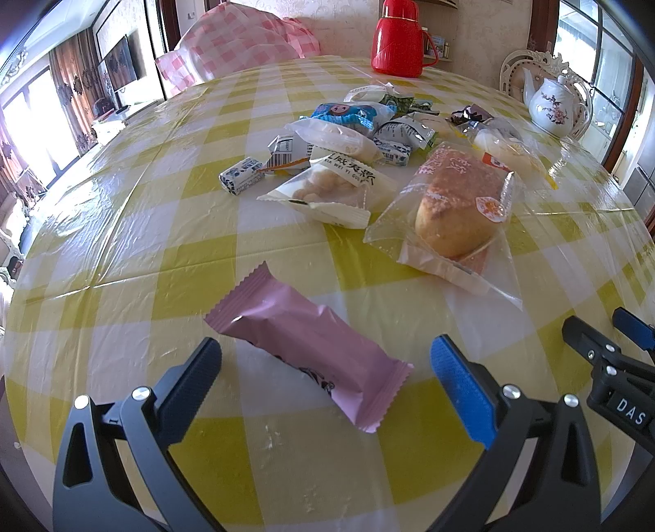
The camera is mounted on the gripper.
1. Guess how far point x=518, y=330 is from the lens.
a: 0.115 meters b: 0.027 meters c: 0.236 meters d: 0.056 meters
a
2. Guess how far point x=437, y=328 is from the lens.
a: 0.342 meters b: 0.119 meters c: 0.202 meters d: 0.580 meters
b
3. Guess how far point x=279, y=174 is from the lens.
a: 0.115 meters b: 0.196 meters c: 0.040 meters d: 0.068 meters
b
